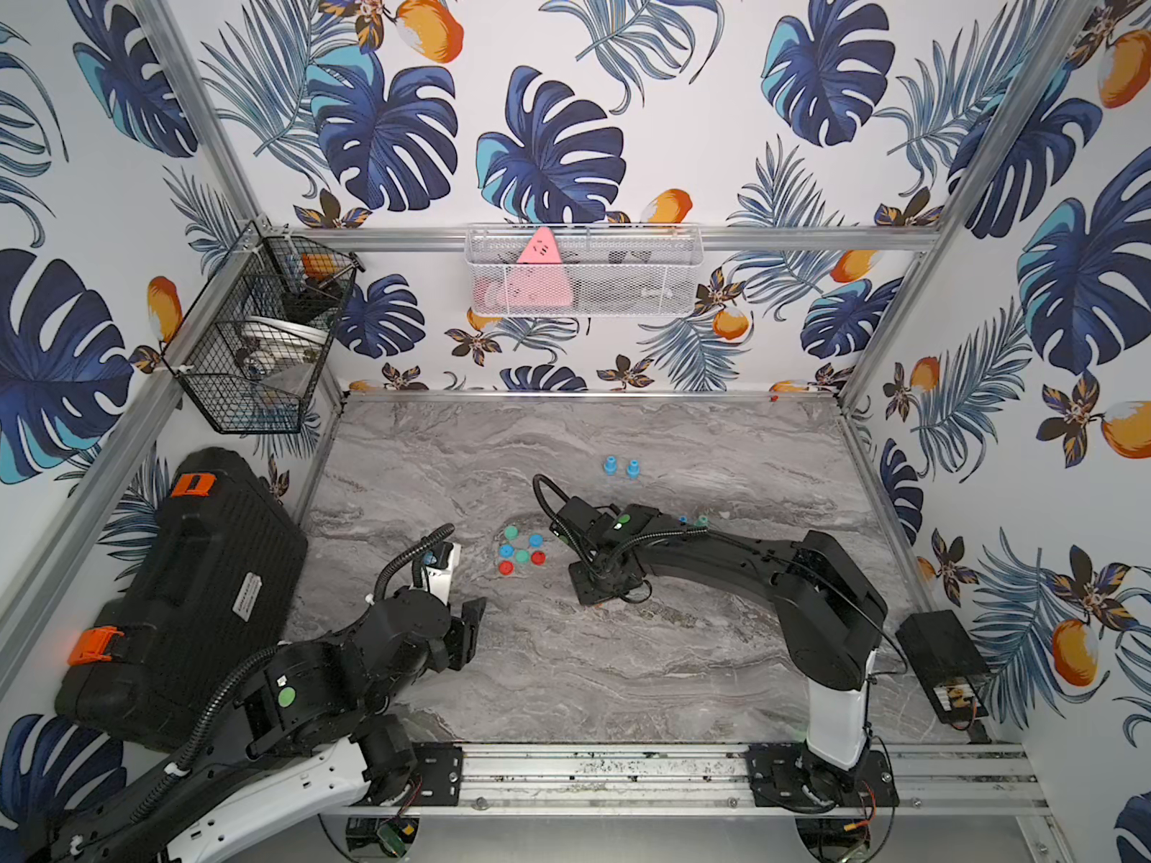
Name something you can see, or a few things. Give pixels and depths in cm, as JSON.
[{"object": "black power supply box", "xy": [935, 644], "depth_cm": 81.9}, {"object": "black wire basket", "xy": [252, 357], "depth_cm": 84.7}, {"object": "aluminium base rail", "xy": [500, 777], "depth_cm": 77.3}, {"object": "black plastic tool case", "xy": [216, 589], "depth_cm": 72.9}]
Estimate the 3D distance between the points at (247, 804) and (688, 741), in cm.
57.0
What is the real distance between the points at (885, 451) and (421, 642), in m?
1.06
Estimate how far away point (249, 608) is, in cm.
79.9
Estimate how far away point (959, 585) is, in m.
0.92
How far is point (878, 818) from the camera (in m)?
0.72
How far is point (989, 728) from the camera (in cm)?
85.1
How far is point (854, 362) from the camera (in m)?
1.20
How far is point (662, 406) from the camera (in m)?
1.23
